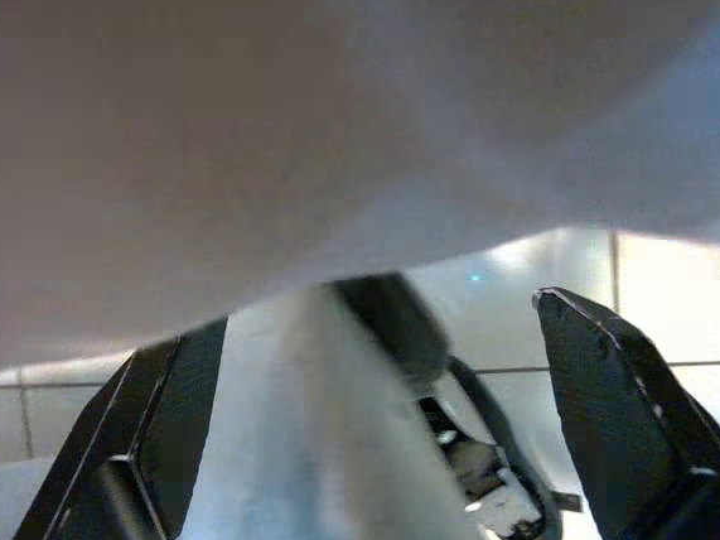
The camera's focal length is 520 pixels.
Along the camera's viewing axis, the surface at (718, 522) is 69 millimeters out.
Along the camera's viewing axis, the surface at (213, 386) is 92 millimeters out.
Along the camera's viewing axis, the surface at (153, 416) is 71 millimeters out.
Along the camera's viewing axis, the surface at (96, 487) is 65 millimeters out.
Along the camera's viewing axis, the surface at (618, 362) is 82 millimeters out.
